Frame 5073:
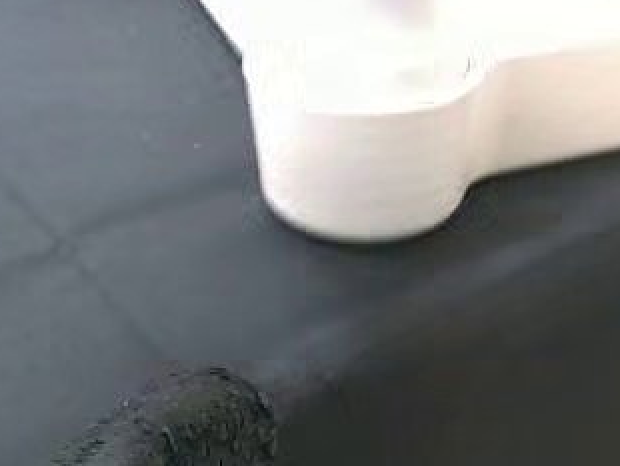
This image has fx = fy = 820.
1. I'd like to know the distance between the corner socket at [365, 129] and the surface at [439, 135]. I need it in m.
approximately 0.019 metres
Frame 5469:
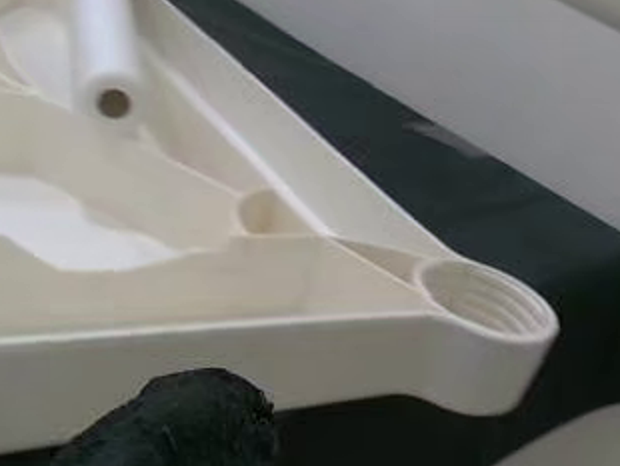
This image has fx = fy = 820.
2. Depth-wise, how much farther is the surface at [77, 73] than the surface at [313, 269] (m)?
approximately 0.091 metres
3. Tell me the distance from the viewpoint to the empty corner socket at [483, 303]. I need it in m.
approximately 0.288 metres
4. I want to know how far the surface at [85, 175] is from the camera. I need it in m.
approximately 0.343 metres
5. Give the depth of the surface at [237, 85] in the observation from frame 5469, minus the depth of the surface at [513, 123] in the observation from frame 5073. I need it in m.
0.206 metres
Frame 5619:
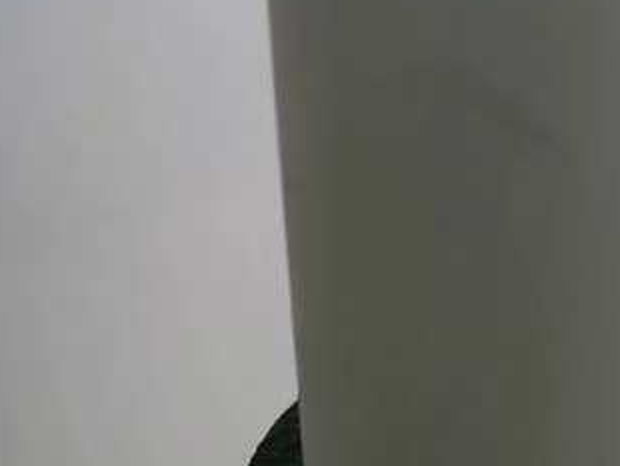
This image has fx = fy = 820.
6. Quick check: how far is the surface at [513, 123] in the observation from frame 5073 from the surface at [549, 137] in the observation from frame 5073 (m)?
approximately 0.015 metres
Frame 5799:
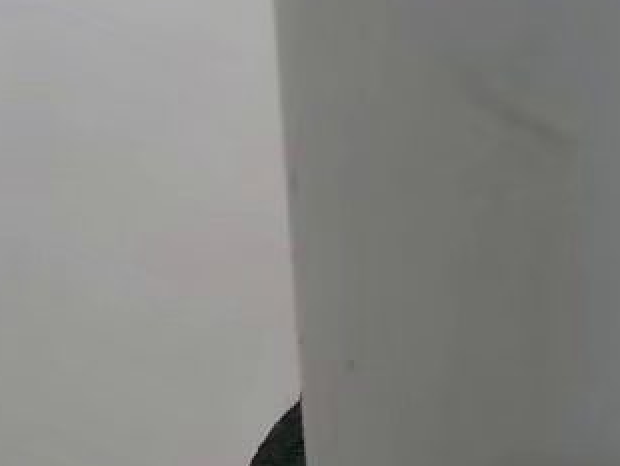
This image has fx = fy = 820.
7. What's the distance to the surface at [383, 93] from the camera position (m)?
approximately 0.062 metres
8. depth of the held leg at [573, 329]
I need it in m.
approximately 0.059 metres
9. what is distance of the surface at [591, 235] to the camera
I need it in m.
approximately 0.059 metres
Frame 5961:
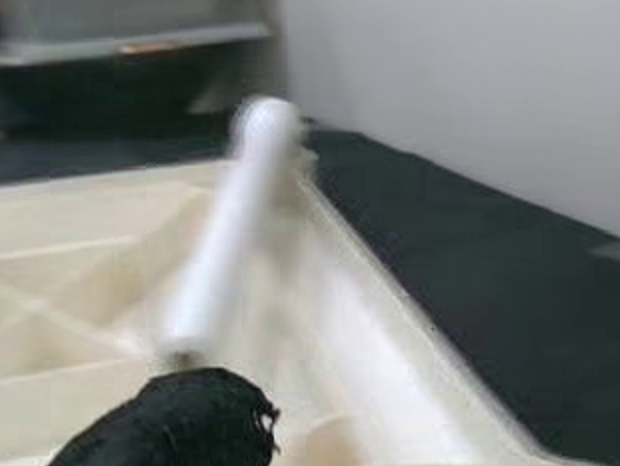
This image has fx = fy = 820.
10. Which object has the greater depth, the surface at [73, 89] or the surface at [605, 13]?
the surface at [73, 89]
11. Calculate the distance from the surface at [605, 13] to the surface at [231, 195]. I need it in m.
approximately 0.258 metres
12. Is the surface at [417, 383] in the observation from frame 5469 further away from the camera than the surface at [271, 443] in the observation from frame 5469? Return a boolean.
true
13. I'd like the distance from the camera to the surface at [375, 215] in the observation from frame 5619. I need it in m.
approximately 0.059 metres
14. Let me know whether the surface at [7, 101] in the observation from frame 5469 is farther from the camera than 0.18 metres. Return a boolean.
true
